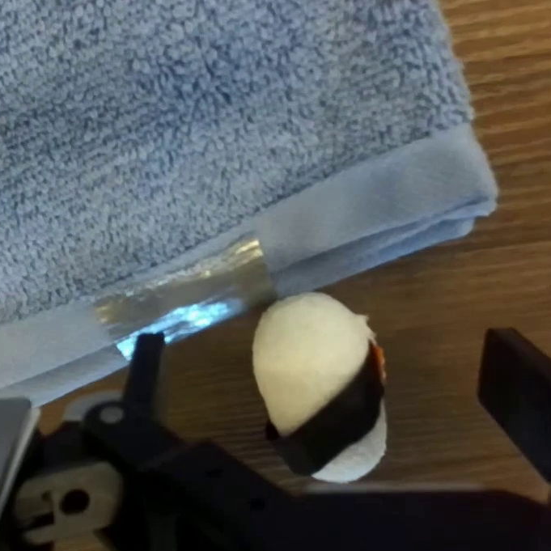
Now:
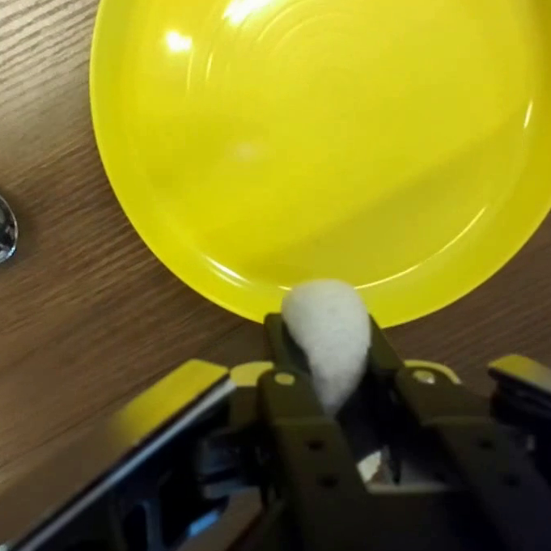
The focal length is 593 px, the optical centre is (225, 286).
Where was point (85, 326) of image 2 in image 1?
out of view
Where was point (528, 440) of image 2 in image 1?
on the gripper
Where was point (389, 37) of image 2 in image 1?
out of view
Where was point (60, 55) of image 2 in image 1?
out of view
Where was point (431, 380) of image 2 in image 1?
on the gripper
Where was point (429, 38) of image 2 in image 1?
out of view
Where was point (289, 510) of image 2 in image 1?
on the gripper
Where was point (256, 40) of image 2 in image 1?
out of view
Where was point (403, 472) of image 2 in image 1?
on the gripper
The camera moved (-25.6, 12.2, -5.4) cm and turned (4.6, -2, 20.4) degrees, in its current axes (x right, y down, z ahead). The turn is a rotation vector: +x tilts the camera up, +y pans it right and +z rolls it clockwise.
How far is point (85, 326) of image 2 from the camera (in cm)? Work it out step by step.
Same point in image 1: out of view, so can't triangulate
Estimated depth: about 24.1 cm
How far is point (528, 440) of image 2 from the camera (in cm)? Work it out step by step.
Same point in image 1: it moves with the camera, so can't triangulate
Estimated depth: about 11.3 cm
